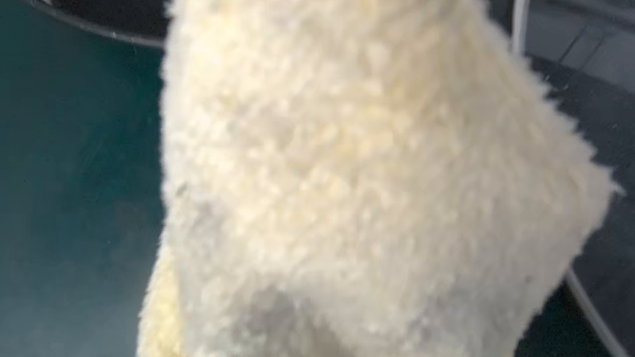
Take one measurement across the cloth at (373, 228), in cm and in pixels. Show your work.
Physical span ≈ 5.6 cm
Opposite edges: (165, 202), (575, 254)
Apparent span = √((575 − 165)² + (254 − 202)²) = 413 px
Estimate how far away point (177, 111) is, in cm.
6.2
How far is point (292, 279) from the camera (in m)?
0.063
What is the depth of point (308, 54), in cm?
5.6
